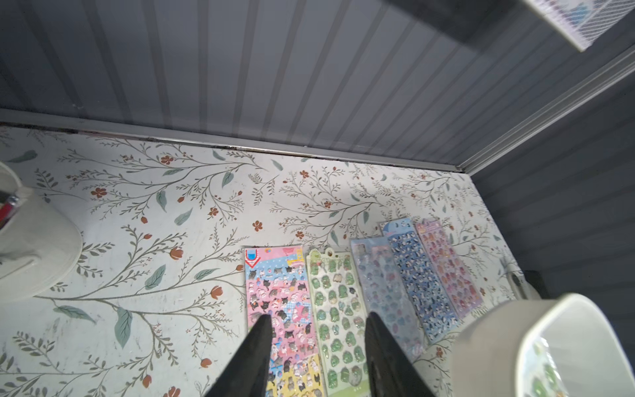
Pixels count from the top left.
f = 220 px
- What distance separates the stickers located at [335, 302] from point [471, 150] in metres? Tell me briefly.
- Approximately 0.655 m.
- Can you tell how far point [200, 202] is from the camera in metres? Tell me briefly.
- Maybe 0.346 m.
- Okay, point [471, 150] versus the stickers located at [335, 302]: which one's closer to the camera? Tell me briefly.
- The stickers located at [335, 302], by the look of it.
